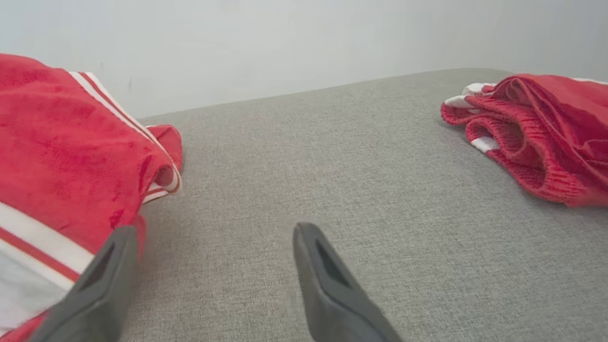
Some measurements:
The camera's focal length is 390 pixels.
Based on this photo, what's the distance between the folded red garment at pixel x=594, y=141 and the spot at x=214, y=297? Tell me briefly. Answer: Around 22.5 cm.
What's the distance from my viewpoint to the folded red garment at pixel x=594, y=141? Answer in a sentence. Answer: It's about 24.4 cm away.
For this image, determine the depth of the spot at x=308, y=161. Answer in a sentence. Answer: That's 30.5 cm.
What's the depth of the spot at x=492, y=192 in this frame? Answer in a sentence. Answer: The spot at x=492, y=192 sits about 26.7 cm away.
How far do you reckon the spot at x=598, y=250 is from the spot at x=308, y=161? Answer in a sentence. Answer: They're about 17.7 cm apart.
